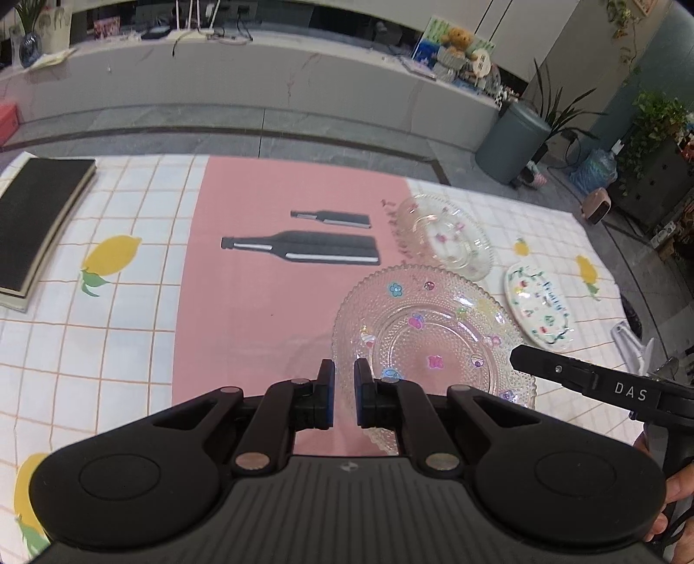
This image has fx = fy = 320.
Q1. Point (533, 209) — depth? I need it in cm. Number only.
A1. 59

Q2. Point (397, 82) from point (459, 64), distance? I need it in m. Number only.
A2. 0.37

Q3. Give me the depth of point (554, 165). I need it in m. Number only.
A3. 1.98

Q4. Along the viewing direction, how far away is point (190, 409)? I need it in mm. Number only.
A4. 80

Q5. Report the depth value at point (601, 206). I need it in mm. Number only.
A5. 1561

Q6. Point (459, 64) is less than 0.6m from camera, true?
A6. no

